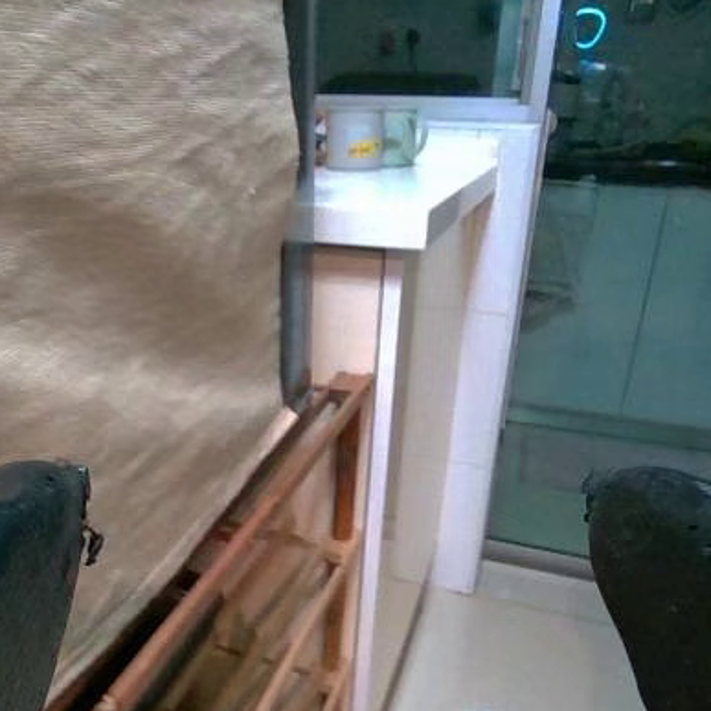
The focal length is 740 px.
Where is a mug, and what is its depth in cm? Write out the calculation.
Pixel: (351, 129)
Edge pixels: (327, 139), (383, 139)
Span in the image = 383 - 327 = 56 px
True span: about 7.1 cm
Distance = focal length * true span / span in the image = 740 * 7.1 / 56 = 93.8 cm
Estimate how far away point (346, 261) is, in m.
0.681
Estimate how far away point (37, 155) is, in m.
0.249
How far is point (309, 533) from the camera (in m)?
0.724
